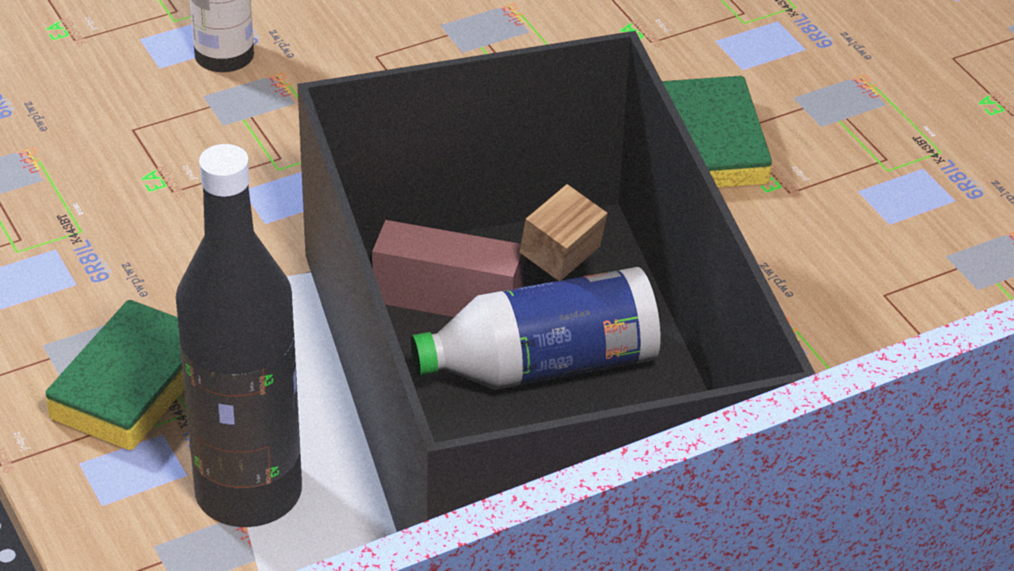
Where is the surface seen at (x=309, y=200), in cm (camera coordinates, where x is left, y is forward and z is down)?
(14.8, 184.8, -6.4)

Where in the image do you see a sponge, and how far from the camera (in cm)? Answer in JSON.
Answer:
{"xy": [121, 377], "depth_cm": 178.0}

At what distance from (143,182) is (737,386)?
608 millimetres

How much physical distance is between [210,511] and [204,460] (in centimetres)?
5.2

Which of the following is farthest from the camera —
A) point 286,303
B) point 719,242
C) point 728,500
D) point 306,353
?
point 306,353

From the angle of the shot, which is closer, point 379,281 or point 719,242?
point 719,242

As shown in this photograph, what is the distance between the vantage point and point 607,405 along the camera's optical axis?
1.805 metres

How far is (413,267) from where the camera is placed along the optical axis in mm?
1845

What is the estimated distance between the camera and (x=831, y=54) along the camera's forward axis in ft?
6.963

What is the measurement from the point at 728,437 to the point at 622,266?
761 mm

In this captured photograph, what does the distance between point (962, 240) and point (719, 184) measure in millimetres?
197

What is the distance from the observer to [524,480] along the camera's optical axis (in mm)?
1583

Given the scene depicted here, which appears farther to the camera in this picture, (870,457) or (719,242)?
(719,242)

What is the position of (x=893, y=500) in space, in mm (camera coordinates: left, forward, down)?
(-197, 1257, 109)

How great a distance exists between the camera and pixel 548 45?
184.5 centimetres

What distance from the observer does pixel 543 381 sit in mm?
1821

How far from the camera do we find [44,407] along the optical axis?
1.796m

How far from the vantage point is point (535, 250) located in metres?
1.807
